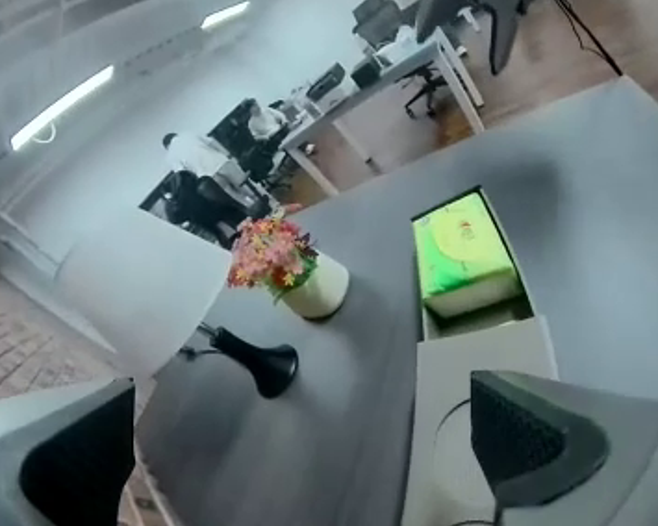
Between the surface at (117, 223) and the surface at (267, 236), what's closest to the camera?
surface at (117, 223)

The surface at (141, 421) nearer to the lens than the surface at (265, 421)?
No

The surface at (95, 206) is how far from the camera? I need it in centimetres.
280.0

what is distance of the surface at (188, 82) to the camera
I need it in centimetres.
374.9

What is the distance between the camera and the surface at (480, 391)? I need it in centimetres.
10.7

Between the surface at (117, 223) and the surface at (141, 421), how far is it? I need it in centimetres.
75.6

